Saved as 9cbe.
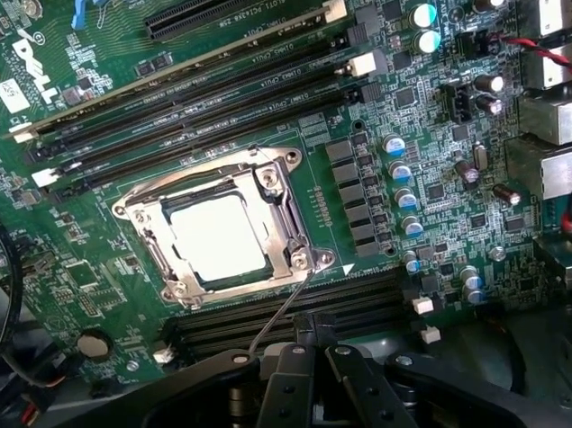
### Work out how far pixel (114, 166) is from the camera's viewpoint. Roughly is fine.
roughly 173 millimeters

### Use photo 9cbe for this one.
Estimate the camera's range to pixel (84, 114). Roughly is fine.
roughly 162 millimeters

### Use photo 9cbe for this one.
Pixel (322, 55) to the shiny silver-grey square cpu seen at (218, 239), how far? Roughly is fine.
roughly 97 millimeters

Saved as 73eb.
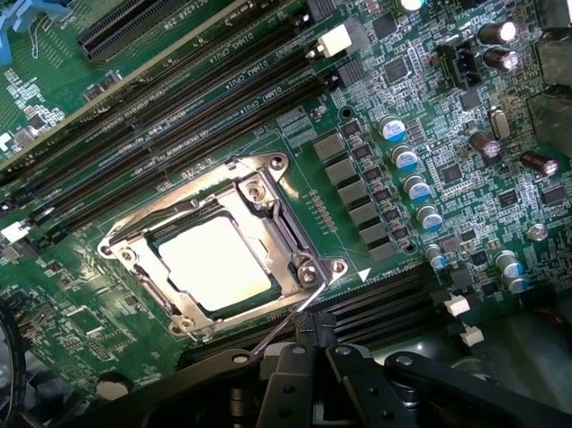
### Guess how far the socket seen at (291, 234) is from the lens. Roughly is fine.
roughly 153 millimeters

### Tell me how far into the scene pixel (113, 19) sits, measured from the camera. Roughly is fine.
roughly 114 millimeters

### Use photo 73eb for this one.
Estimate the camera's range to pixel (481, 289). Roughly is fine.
roughly 165 millimeters

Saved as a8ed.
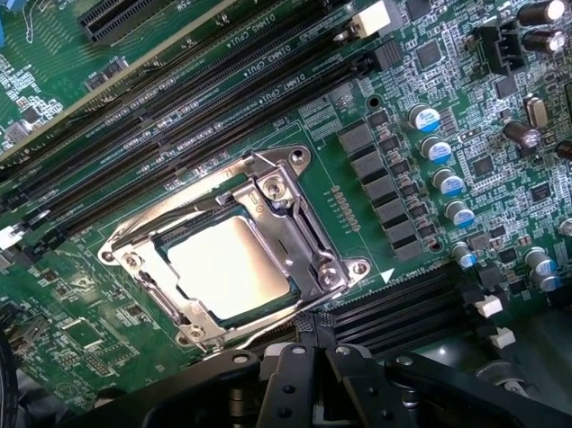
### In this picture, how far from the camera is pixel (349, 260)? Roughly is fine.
roughly 151 millimeters

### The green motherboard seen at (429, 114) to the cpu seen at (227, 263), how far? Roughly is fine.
roughly 93 millimeters

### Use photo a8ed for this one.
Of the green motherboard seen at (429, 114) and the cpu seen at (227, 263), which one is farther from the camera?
the cpu

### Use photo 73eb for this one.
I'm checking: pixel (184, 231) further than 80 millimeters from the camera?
yes

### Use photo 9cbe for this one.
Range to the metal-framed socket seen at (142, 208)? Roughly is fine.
roughly 177 millimeters

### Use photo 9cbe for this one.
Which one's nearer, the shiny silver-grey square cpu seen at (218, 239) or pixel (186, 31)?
pixel (186, 31)

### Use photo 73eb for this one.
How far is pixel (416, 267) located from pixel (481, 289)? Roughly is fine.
roughly 35 millimeters

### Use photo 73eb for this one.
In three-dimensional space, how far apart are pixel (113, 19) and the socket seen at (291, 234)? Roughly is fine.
roughly 100 millimeters

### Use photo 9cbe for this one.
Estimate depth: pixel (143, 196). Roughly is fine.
roughly 176 millimeters

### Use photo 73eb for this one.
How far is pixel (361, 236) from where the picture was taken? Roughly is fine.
roughly 149 millimeters

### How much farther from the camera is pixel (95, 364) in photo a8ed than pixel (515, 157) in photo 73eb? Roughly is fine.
53 millimeters

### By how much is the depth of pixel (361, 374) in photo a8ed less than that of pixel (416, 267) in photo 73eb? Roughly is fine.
71 millimeters

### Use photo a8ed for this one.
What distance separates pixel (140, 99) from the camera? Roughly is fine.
roughly 124 millimeters

